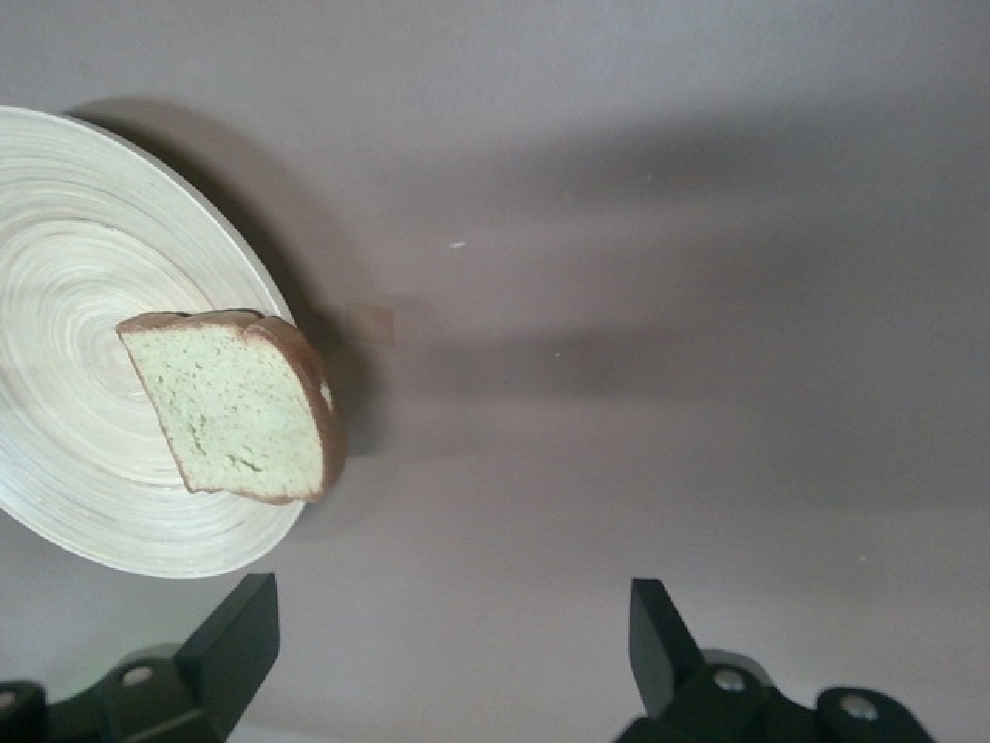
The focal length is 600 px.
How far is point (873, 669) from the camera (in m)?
0.351
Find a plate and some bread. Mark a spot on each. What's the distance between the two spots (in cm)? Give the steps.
Plate: pixel (109, 239), depth ≈ 33.4 cm
Bread: pixel (235, 383), depth ≈ 31.4 cm
Offset in the image plane ≈ 11.4 cm
Depth offset = 33.4 - 31.4 = 2.0 cm
Distance = √(offset in the image plane² + depth offset²) = √(11.4² + 2.0²) = 11.6 cm
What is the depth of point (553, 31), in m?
0.247
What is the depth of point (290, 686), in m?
0.527
